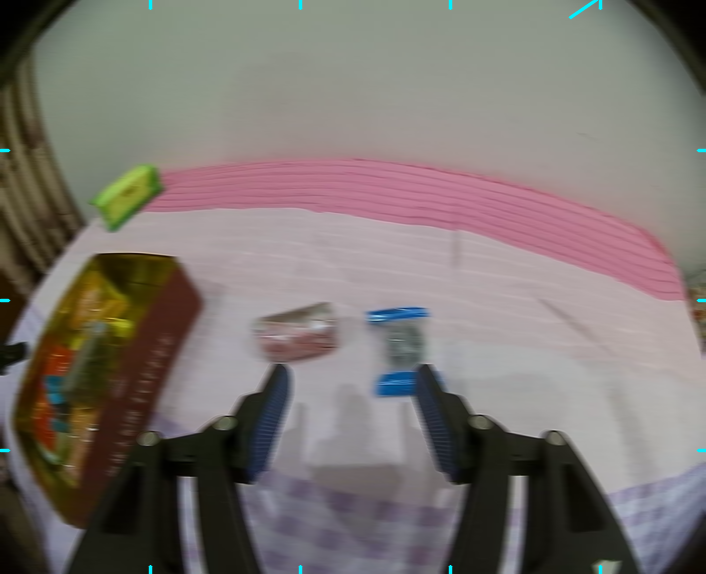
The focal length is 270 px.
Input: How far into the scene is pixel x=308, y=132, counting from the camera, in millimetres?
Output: 354
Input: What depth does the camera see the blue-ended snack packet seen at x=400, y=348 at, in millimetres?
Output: 171
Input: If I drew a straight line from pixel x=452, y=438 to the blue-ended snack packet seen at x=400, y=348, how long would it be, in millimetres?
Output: 102
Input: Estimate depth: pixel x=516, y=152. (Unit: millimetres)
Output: 290
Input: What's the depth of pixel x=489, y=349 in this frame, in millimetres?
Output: 177
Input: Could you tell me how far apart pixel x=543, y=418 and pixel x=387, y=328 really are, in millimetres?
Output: 133
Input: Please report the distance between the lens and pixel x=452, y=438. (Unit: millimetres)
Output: 69
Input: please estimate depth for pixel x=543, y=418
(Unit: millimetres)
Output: 140
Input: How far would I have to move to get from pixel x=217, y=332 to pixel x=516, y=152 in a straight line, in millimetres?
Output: 423
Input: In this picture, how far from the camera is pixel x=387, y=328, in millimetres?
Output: 180
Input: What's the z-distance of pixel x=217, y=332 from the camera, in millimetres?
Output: 199
